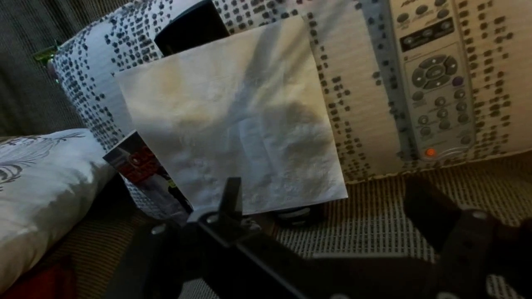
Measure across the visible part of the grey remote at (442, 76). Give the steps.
Real span ≈ 4.6 cm
Edge pixels: (403, 83), (468, 72)
Span in pixels = √((468 − 403)² + (83 − 72)²) = 66 px
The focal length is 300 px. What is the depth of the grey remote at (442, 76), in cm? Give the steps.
Distance = focal length × real span / span in pixels = 300 × 4.6 / 66 = 20.9 cm
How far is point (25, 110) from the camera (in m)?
0.583
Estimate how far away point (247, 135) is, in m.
0.270
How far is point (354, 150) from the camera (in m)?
0.281
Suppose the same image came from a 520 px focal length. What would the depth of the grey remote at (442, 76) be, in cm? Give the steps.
Distance = focal length × real span / span in pixels = 520 × 4.6 / 66 = 36.2 cm
